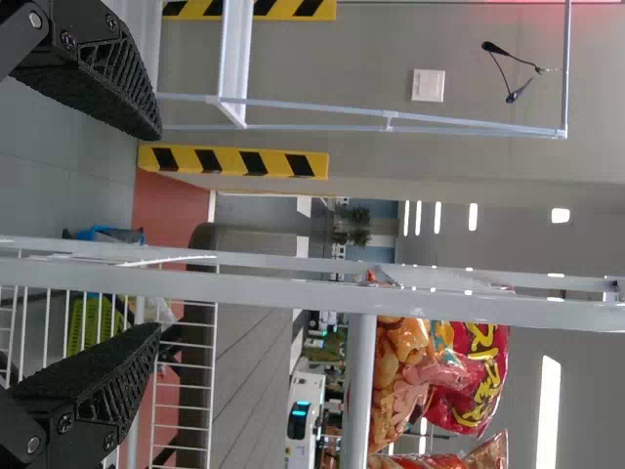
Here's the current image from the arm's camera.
**depth from camera for the point at 470,405
A: 0.16 metres B: 0.38 metres C: 0.59 metres D: 0.25 metres**
B

**What's the 3D distance the point at 420,160 to the point at 470,405?
A: 3.85 metres B: 1.27 metres C: 2.21 metres D: 0.73 metres**
B

**Give me the range from the camera to the point at 304,43.
A: 1.60 metres B: 0.88 metres**
A

**Between the point at 28,157 and the point at 403,31, which is nearer the lens?
A: the point at 28,157 B: the point at 403,31**
A

**From the viewpoint of this shot, is the point at 579,103 under 1.1 metres away?
A: No B: Yes**
A

**Please give distance of the point at 304,43 from the point at 28,157.
A: 1.09 metres B: 0.56 metres**
A

**Tell me the distance between the point at 184,75 and the point at 403,31.
A: 0.93 metres B: 1.45 metres**
A

**I need to know if the point at 184,75 is closer than 4 metres to the camera.
A: Yes B: No**
A

